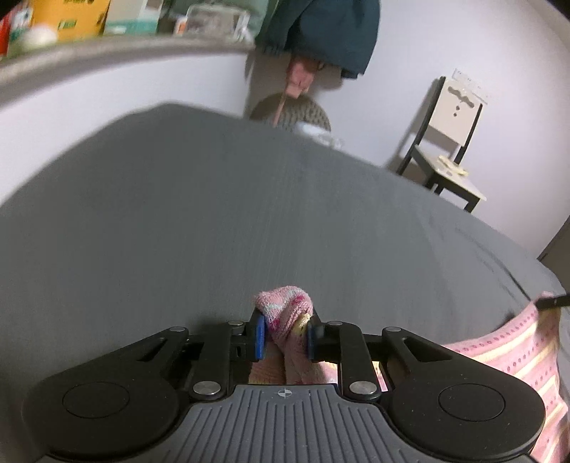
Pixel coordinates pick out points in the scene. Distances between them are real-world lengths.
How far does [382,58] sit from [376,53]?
0.04 metres

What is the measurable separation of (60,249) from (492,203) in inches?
94.39

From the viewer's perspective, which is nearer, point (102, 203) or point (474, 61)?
point (102, 203)

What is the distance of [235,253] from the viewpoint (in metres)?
0.23

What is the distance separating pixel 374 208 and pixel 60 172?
430mm

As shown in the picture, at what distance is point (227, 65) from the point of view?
0.83m

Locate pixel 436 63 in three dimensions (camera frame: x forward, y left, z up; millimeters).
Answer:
(1125, -932, 1110)

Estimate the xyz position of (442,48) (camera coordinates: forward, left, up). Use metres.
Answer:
(1.045, -0.959, 1.192)

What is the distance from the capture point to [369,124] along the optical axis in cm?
147.9

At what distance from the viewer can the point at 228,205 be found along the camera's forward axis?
28.1 cm

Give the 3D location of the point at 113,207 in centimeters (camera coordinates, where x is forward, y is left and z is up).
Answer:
(22.5, 16.5, 4.1)

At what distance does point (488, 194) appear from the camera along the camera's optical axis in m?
1.59

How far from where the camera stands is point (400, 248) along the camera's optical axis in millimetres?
325

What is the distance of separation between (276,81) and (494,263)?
1.35 metres

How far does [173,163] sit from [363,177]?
1.025 ft

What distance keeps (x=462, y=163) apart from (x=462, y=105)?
16.94 inches

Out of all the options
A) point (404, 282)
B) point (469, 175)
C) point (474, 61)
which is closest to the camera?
point (404, 282)

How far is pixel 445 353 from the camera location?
0.07 metres

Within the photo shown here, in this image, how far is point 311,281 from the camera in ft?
0.78

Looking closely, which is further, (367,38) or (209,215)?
(367,38)

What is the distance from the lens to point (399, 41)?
3.568 ft

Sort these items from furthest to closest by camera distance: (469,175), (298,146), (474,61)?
(469,175) → (474,61) → (298,146)

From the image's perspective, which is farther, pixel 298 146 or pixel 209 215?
pixel 298 146
